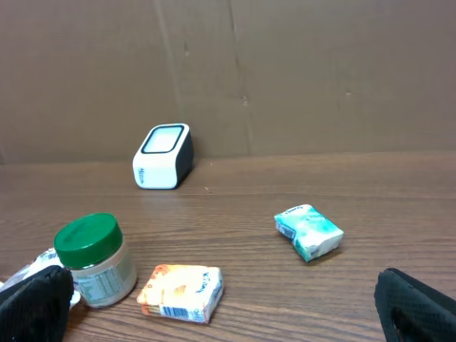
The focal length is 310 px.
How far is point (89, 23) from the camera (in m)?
0.637
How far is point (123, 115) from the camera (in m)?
0.715
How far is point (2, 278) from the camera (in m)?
0.409
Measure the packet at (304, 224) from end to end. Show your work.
Physical size ≈ 7.2 cm
Edges: (290, 208), (328, 251)
Size in the image = √((328 − 290)² + (251 − 208)²) = 57 px
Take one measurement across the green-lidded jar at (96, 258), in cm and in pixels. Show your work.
Physical size ≈ 10.1 cm
Edges: (78, 218), (116, 301)
Size in the image = √((116 − 78)² + (301 − 218)²) = 91 px
